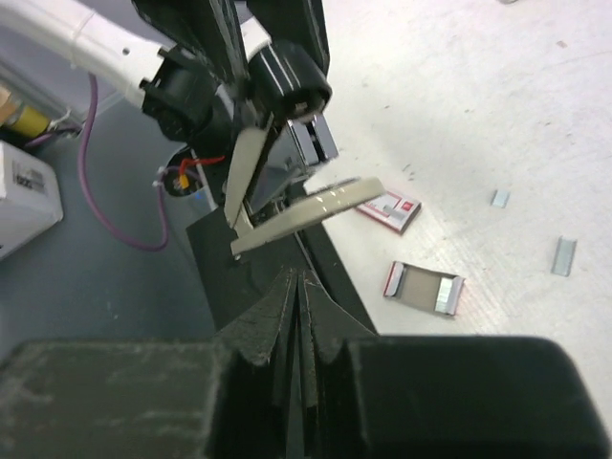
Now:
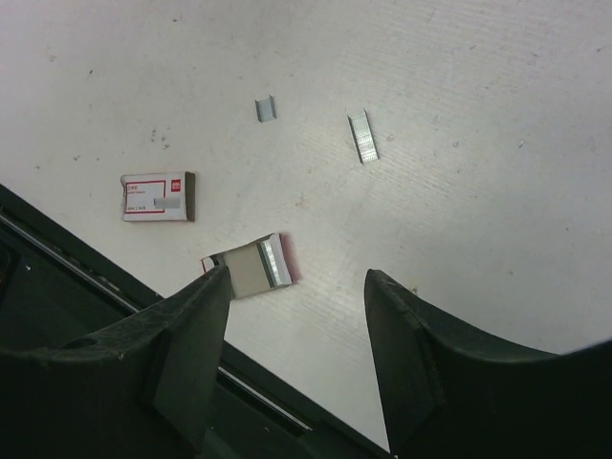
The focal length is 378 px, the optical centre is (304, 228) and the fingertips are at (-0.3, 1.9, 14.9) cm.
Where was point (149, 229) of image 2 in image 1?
[367, 221]
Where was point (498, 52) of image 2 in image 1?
out of view
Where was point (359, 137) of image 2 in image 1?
[560, 255]
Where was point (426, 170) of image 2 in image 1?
[599, 304]
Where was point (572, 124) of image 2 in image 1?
out of view
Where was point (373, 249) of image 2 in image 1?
[525, 331]
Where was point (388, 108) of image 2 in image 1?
[593, 249]
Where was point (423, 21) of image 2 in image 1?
out of view
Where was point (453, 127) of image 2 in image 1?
out of view
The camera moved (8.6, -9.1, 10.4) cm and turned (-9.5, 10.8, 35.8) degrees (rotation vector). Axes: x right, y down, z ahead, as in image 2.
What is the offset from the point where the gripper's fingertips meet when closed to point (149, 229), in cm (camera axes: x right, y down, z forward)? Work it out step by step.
In image 1: (367, 221)
Lens distortion: small
Without the rotation = (367, 221) rotated by (9.5, -10.8, -35.8) degrees = (265, 147)
Disparity in x = 265 - 149 = 116 px
Pixels from centre = 265 - 304 = -39 px
Depth = (focal length * move right - pixels from centre * move ahead) / disparity = (378 * 8.6 - (-39) * 10.4) / 116 = (3250.8 - (-405.6)) / 116 = 3656.4 / 116 = 31.5 cm
Right of the camera = (x - centre x) * depth / focal length = (149 - 304) * 31.5 / 378 = -12.9 cm
Down from the camera = (y - centre y) * depth / focal length = (229 - 228) * 31.5 / 378 = 0.1 cm
Offset = (right, down, depth) - fingertips = (-12.9, 0.1, 31.5) - (-0.3, 1.9, 14.9) = (-12.6, -1.8, 16.6) cm
Would the fingertips close on that exact spot? no
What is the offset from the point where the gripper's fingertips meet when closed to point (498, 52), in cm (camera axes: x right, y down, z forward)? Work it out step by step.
In image 1: out of view, so can't triangulate
Depth ~ 23.9 cm
Right of the camera ~ 12.5 cm
Down from the camera ~ -11.3 cm
Offset = (right, down, depth) - fingertips = (12.5, -11.3, 23.9) - (-0.3, 1.9, 14.9) = (12.8, -13.2, 9.0) cm
Would the fingertips close on that exact spot? no
